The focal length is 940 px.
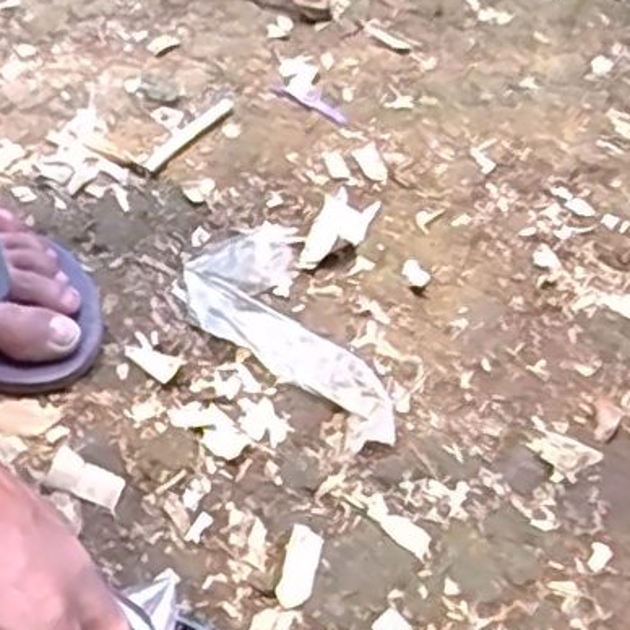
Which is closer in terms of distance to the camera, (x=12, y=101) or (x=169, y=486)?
(x=169, y=486)

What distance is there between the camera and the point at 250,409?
54.2cm

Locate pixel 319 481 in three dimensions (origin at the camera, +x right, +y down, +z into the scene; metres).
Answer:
(0.001, 0.089, 0.525)

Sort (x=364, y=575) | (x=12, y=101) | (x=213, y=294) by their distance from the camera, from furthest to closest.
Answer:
1. (x=12, y=101)
2. (x=213, y=294)
3. (x=364, y=575)

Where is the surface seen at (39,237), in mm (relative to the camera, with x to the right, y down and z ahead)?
(-171, -47, 565)

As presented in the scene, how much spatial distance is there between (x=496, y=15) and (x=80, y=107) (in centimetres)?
34.7

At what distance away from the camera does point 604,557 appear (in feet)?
1.71

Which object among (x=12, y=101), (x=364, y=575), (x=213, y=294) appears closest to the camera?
(x=364, y=575)

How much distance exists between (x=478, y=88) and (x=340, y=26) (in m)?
0.12

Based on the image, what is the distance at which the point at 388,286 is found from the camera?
60.3cm

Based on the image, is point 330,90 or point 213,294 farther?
point 330,90

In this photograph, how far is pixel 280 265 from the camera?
0.60 meters

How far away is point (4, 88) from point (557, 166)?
40.1 centimetres

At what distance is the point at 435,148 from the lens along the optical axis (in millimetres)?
680

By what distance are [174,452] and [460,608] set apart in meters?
0.17

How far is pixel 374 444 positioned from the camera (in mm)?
533

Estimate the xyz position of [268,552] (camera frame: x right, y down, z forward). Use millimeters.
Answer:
(-25, 123, 504)

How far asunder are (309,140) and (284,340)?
182mm

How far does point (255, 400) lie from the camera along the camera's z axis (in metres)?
0.55

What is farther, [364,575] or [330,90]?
[330,90]

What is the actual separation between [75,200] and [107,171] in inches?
1.28

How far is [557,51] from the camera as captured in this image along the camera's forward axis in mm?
745

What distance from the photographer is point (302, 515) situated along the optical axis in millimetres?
515
